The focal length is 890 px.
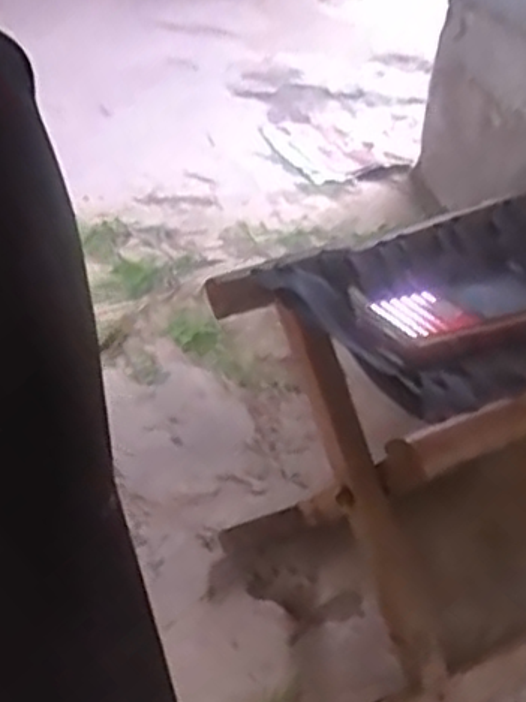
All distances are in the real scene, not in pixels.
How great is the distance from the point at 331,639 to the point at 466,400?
26.5 cm

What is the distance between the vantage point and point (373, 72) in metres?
2.123

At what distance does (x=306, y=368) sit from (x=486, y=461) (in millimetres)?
202

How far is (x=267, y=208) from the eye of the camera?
4.402 ft

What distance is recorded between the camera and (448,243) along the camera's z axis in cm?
63.2

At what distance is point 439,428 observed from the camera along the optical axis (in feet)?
1.432

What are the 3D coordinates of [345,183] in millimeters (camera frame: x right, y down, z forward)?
(124, -246, 1411)

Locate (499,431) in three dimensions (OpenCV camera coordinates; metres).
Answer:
(0.121, 0.042, 0.454)

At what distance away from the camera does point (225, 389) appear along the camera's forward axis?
2.966ft

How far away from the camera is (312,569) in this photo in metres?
0.694

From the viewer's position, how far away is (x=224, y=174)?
1431 mm

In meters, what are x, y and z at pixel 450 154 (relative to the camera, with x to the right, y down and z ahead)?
(0.258, -0.263, 1.296)

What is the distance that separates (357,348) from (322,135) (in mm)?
1183

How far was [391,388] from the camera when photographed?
474mm

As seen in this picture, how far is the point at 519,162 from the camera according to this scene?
1.126m

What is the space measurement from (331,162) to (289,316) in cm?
93.5
